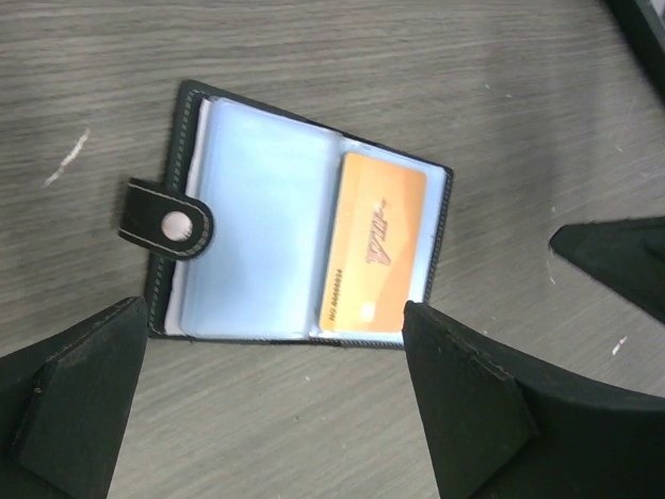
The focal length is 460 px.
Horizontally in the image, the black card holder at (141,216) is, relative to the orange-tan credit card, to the left.
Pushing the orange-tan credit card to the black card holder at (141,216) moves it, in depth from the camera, closer
